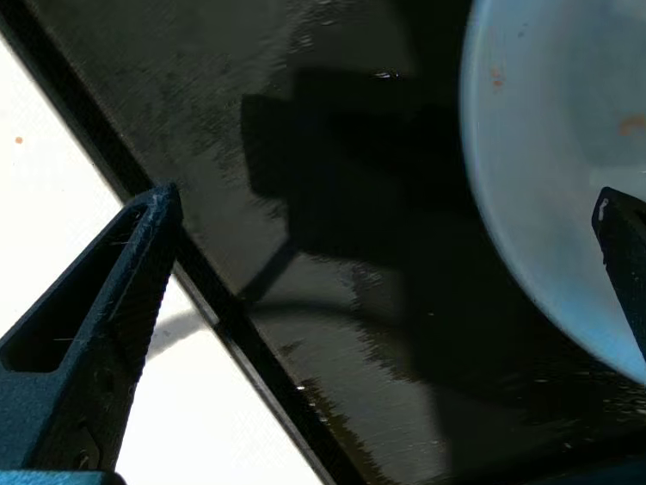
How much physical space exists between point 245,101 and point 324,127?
0.090ft

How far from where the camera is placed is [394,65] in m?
0.159

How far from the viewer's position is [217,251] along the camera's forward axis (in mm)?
201

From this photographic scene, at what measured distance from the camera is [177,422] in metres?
0.246

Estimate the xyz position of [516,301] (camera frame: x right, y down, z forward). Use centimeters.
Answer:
(5.9, 1.8, 17.1)

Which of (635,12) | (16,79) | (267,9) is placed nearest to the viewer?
(635,12)

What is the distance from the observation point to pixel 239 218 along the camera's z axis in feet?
0.634

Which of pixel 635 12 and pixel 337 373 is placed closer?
pixel 635 12

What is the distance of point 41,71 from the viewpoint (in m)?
0.184

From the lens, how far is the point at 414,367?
19.1 centimetres

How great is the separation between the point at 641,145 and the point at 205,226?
137 millimetres

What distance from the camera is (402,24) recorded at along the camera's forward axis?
0.506ft

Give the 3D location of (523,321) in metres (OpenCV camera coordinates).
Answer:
(0.062, 0.024, 0.172)

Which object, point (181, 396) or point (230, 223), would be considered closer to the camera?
point (230, 223)

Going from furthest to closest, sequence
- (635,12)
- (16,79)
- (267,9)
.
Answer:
1. (16,79)
2. (267,9)
3. (635,12)

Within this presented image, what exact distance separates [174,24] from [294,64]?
42 millimetres

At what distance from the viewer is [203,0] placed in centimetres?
17.2

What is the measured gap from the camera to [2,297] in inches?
10.10

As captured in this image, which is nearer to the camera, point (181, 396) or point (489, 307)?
point (489, 307)

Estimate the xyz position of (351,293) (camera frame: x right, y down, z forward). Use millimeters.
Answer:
(10, 17, 190)

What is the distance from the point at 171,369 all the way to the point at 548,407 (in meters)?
0.147

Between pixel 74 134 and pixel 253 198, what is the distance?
0.062 metres
